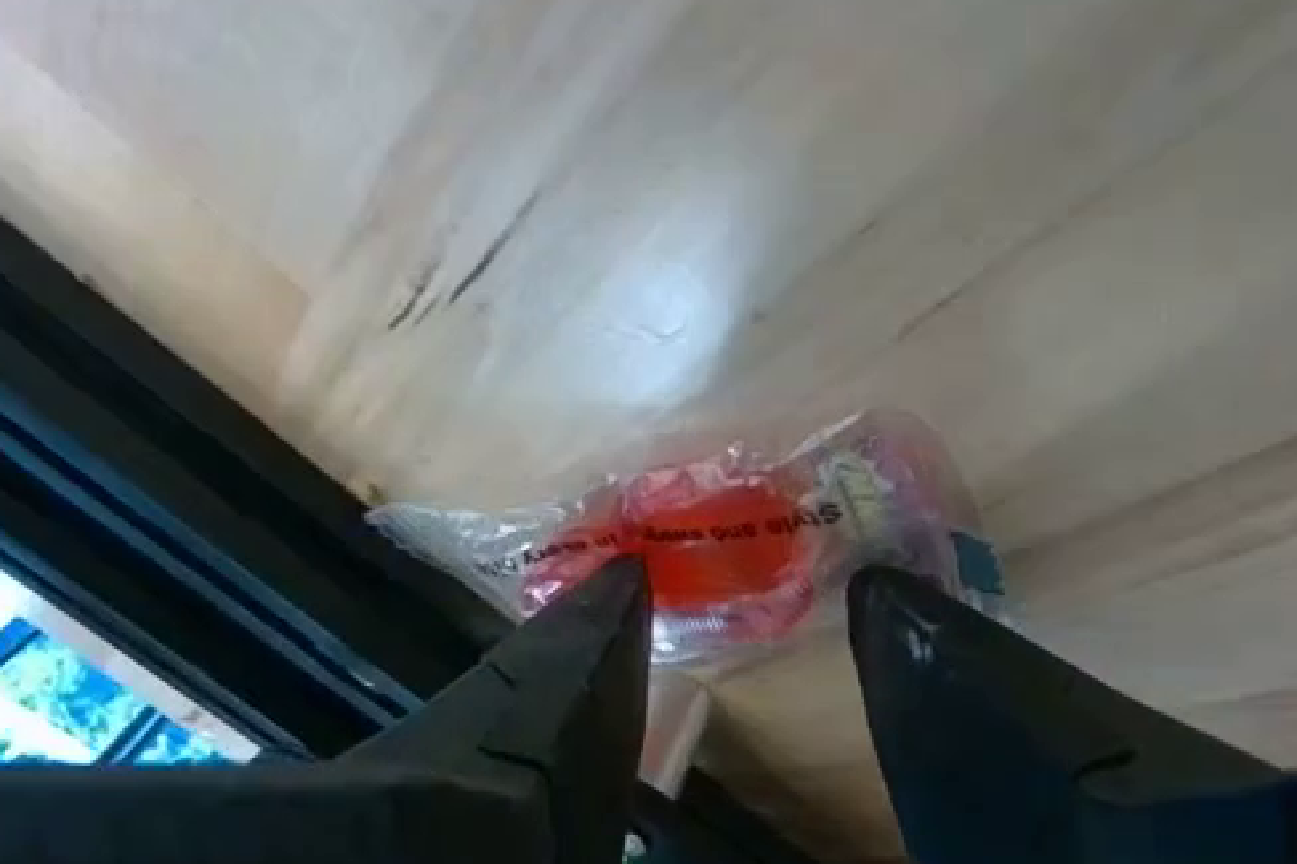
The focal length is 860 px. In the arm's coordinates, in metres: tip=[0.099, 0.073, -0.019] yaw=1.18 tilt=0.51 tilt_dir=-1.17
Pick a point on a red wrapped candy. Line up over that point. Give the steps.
Red wrapped candy: at (726, 538)
Spot straight below the gripper: (774, 593)
Error right in the picture ≈ -0.006 m
Error up in the picture ≈ 0.007 m
Picture right, in the arm's axes = (cos(yaw), sin(yaw)) = (cos(1.18), sin(1.18)) = (0.381, 0.925)
Picture up, in the arm's axes = (-sin(yaw), cos(yaw)) = (-0.925, 0.381)
Move = error right · picture right + error up · picture up = -0.006 · (0.381, 0.925) + 0.007 · (-0.925, 0.381) = (-0.009, -0.003) m
New position = tip + move = (0.099, 0.073) + (-0.009, -0.003) = (0.090, 0.070) m
Distance to move = √((-0.009)² + (-0.003)²) = 0.009 m
Lined up before moving (within 0.02 m)? 0.009 < 0.02, so yes
